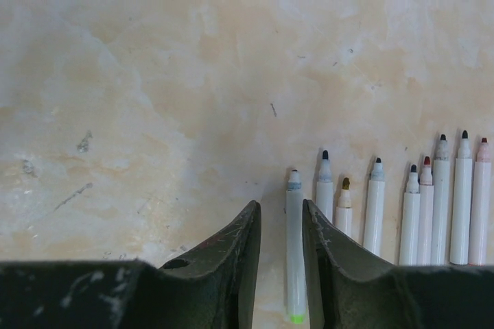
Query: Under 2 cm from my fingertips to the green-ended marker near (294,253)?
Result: nope
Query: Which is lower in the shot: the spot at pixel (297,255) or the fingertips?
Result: the spot at pixel (297,255)
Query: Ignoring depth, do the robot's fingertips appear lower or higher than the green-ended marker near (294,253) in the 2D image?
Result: higher
